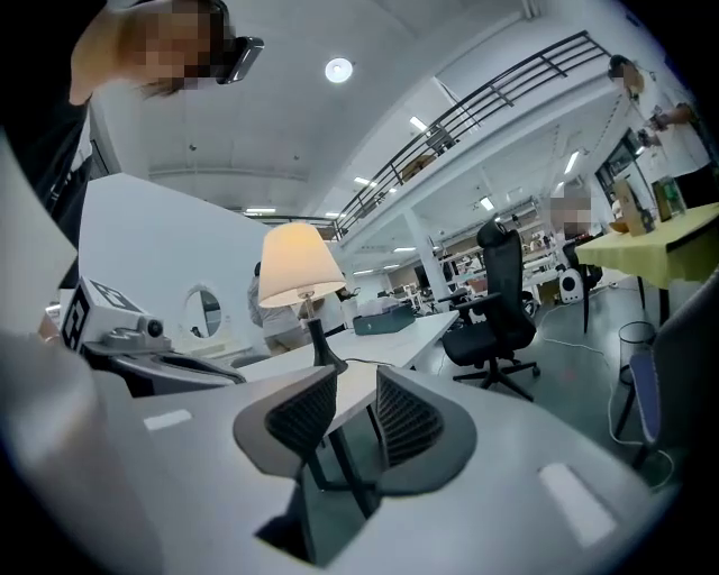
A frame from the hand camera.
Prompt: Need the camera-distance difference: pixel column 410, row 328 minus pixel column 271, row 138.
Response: -3.16 metres.

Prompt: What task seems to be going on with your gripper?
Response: Possibly reaching toward the table lamp.

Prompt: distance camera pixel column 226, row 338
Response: 1.65 metres.

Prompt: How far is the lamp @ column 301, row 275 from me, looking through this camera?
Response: 0.31 metres.

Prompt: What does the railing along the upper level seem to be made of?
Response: Dark metal, by the look of it.

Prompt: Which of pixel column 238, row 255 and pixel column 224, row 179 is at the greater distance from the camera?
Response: Pixel column 224, row 179.

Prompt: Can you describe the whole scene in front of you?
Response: I'm in a large, bright indoor space with white walls, long rows of equipment and a railed upper level. Ahead of me is a white table with a lit lamp on it, and a black office chair stands nearby. A few people are around, and a table with a yellow-green cloth is off to the right.

